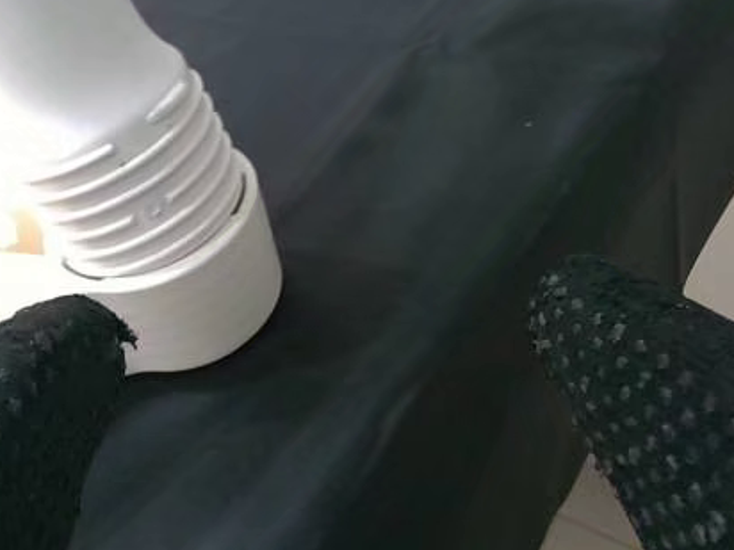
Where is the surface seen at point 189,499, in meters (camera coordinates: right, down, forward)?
(-0.045, 0.057, 0.182)

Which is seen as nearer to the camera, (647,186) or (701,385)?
(701,385)

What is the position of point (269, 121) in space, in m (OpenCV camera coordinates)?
(-0.039, -0.062, 0.287)

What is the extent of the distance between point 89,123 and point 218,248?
0.048 meters

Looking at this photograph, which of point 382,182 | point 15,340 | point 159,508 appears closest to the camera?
point 15,340

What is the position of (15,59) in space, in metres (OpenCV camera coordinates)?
(-0.079, -0.049, 0.155)

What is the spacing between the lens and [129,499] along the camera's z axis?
0.185 m

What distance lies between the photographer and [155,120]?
0.556 ft

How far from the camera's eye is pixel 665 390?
7.9 centimetres

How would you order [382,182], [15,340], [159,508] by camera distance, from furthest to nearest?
[382,182], [159,508], [15,340]

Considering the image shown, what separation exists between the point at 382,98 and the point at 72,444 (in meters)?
0.227

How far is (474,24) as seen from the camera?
305 millimetres

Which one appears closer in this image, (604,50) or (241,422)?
(241,422)

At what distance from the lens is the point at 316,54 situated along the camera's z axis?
12.33 inches

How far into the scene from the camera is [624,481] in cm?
8.5

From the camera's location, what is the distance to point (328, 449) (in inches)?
7.43

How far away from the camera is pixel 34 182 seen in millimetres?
170

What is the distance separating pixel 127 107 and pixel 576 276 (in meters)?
0.114

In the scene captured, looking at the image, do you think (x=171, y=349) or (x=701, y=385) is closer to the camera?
(x=701, y=385)

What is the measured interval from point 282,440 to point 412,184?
0.099 metres

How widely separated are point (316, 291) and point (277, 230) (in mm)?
32

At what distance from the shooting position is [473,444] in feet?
0.674

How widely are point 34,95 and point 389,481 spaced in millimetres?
128
